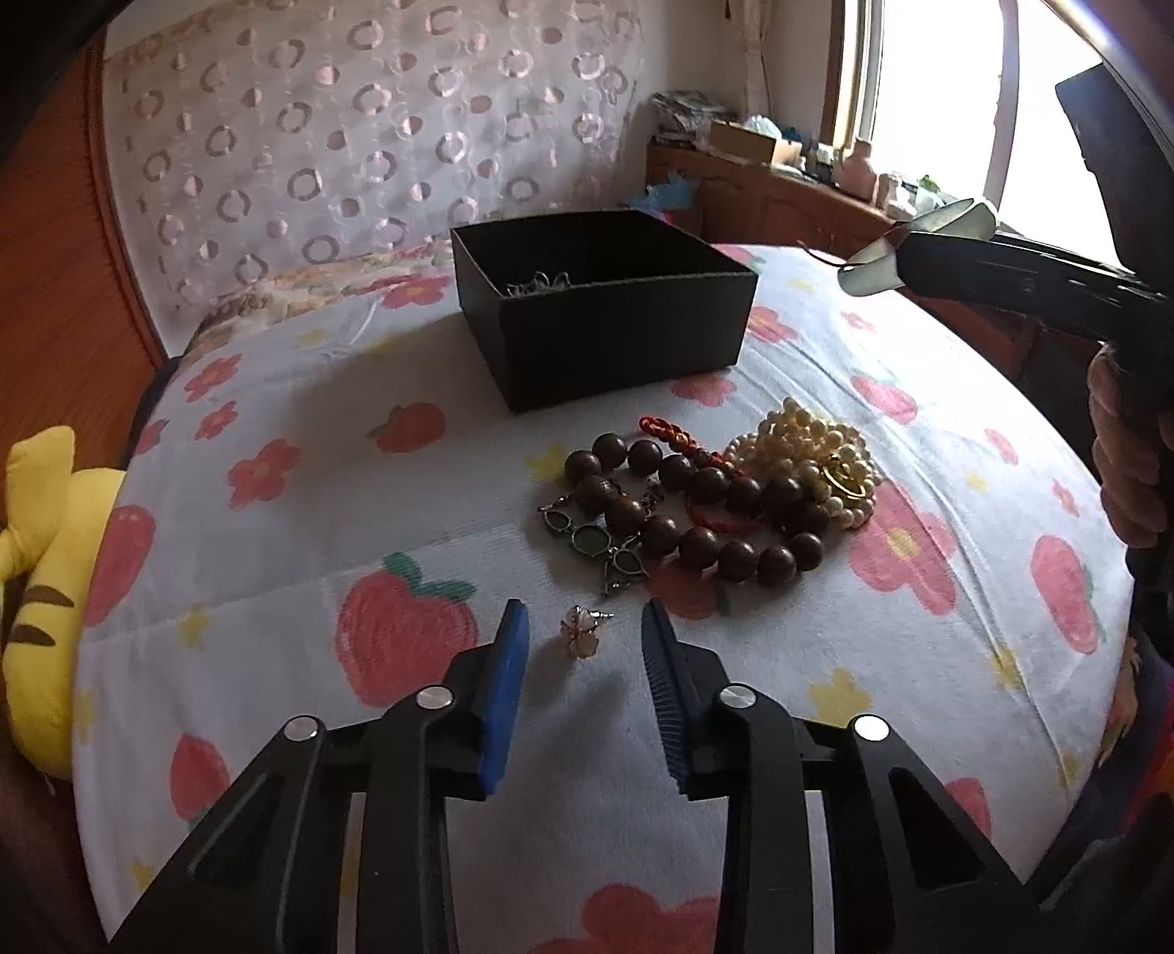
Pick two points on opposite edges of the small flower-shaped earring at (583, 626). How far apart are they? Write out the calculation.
Real size: about 1.5 cm
Edge pixels: (569, 655), (592, 610)
Apparent size = sqrt((592 - 569)^2 + (655 - 610)^2) = 51 px
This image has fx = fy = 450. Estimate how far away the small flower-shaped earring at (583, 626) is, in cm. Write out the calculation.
Distance = focal length * real size / apparent size = 450 * 1.5 / 51 = 13.2 cm
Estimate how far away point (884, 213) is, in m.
1.030
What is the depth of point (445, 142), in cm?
138.5
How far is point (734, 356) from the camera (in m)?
0.224
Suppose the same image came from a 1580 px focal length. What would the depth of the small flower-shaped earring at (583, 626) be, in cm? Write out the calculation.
Distance = focal length * real size / apparent size = 1580 * 1.5 / 51 = 46.5 cm
